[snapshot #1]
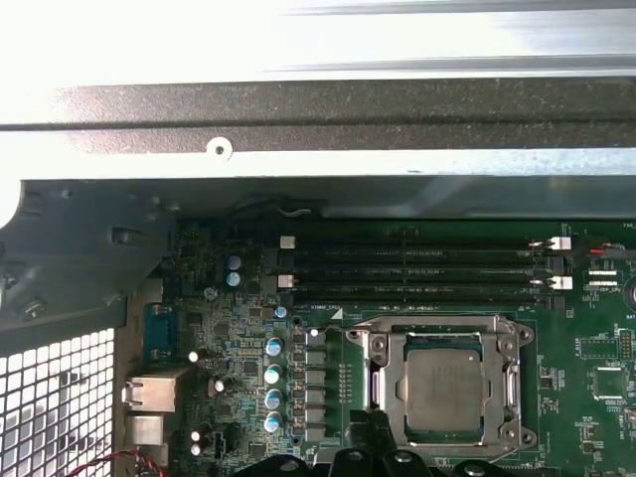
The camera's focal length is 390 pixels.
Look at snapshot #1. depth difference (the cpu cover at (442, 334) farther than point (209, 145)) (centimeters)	13.8
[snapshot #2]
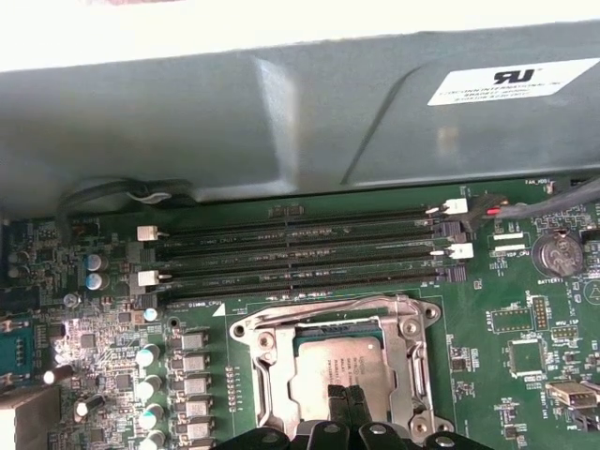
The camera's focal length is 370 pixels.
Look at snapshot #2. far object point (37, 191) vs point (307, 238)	point (307, 238)
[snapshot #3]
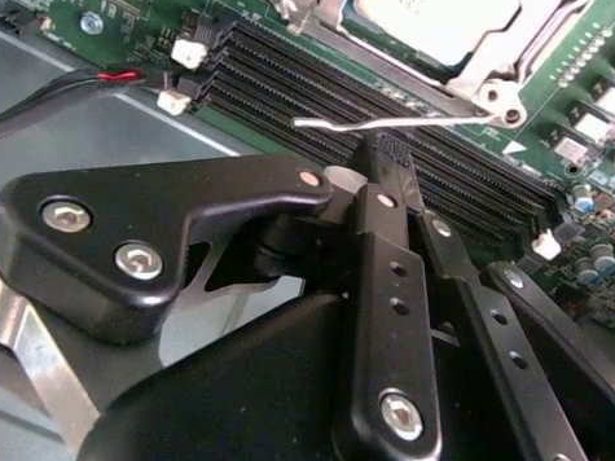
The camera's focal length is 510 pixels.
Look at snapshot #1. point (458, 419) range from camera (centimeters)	20.6
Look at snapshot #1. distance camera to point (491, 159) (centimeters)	7.4
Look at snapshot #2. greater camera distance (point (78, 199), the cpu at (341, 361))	cpu at (341, 361)
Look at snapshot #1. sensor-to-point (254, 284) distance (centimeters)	22.3
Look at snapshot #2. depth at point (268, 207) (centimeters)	18.5
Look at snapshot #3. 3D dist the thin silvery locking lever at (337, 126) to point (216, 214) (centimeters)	10.1
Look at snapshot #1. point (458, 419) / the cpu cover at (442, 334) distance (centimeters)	4.5
